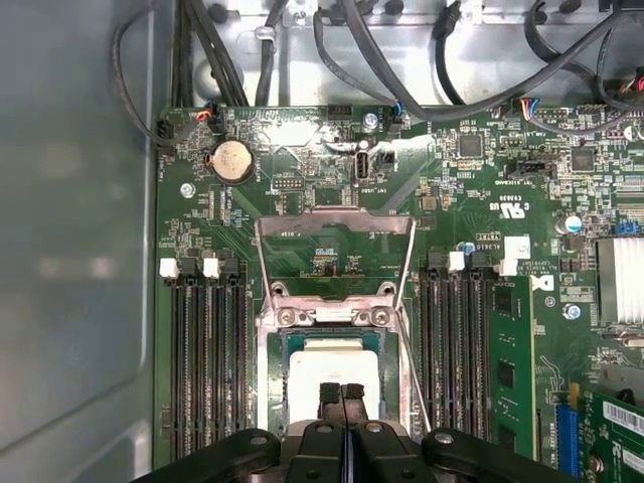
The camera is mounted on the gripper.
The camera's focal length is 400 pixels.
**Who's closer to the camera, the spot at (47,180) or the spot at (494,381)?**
Pretty sure it's the spot at (47,180).

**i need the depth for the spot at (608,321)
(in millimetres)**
About 195 mm from the camera.

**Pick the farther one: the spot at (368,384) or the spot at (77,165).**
The spot at (368,384).

